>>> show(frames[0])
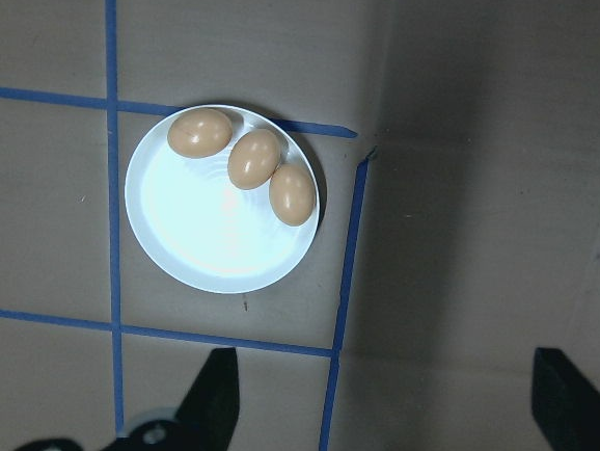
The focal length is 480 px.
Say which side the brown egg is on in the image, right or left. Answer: Left
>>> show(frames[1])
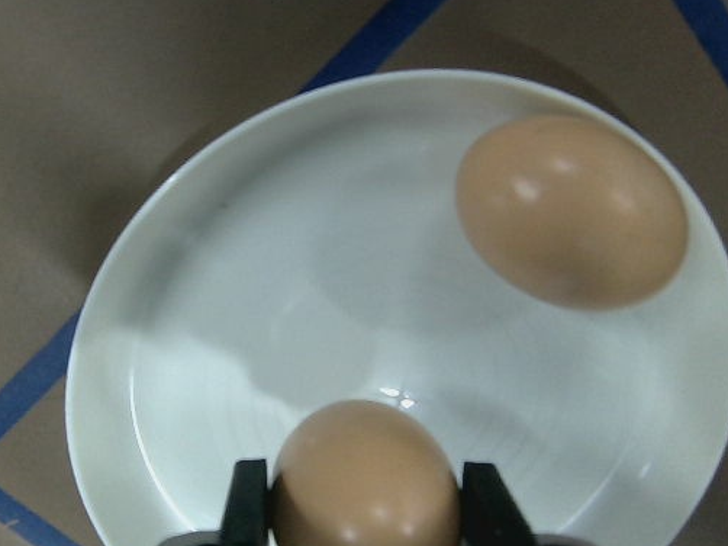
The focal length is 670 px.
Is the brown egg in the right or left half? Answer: Right
